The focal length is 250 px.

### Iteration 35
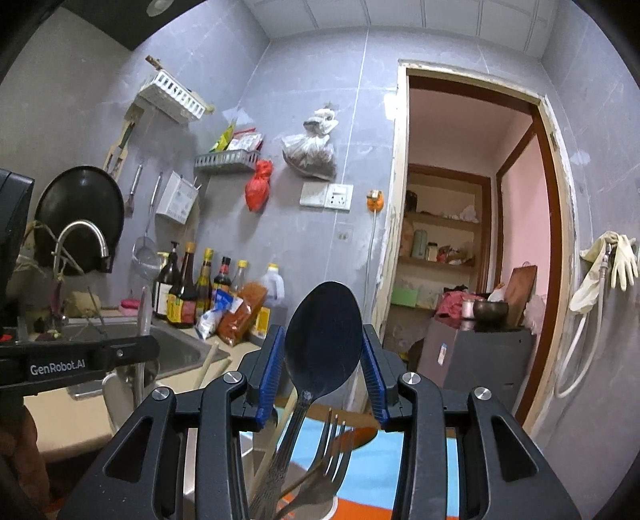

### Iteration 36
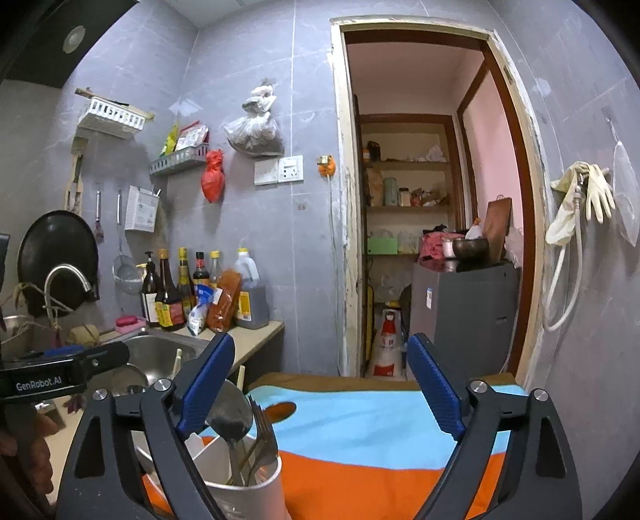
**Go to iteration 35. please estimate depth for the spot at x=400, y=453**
251 millimetres

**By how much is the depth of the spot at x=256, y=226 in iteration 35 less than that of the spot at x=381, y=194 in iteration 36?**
1082 millimetres

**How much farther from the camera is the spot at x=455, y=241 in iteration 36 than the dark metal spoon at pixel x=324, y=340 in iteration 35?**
1084 millimetres

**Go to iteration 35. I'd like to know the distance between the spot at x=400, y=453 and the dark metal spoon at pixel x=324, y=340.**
284 millimetres

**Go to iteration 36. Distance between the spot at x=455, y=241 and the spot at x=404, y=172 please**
999 millimetres

